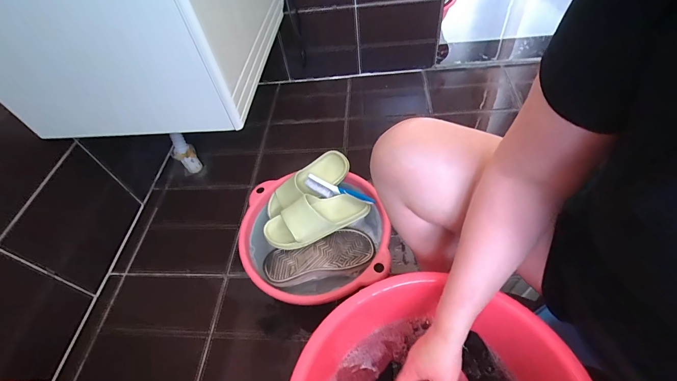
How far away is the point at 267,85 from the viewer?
4.526 ft

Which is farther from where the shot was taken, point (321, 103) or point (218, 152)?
point (321, 103)

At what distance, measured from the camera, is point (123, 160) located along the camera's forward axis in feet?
3.196

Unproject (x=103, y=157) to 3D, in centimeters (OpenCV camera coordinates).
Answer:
(-69.5, -9.7, 94.3)

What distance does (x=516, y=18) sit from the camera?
2146 millimetres

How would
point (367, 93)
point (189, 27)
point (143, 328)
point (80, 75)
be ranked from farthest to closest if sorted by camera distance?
point (367, 93) > point (143, 328) > point (80, 75) > point (189, 27)

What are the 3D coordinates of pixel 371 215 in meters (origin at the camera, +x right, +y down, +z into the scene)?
(0.083, 0.063, 0.791)

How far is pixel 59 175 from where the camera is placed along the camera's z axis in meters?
0.838

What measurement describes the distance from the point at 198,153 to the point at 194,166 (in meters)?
0.048

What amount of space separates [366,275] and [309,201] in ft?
0.710

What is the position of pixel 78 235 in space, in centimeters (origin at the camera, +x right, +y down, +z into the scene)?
(-74.3, 12.8, 91.1)

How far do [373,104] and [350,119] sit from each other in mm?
143

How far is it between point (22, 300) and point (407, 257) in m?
0.919

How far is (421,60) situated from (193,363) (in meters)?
1.277

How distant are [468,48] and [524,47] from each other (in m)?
0.214

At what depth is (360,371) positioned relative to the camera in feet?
1.712

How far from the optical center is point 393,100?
1.296 metres

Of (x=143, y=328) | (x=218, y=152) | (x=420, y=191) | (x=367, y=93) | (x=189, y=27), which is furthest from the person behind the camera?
(x=367, y=93)

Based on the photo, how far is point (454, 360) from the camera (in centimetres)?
39.9

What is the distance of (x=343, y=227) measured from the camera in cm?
73.3

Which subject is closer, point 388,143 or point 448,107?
point 388,143

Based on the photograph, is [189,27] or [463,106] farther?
[463,106]

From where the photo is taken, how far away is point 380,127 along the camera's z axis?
1.276 meters
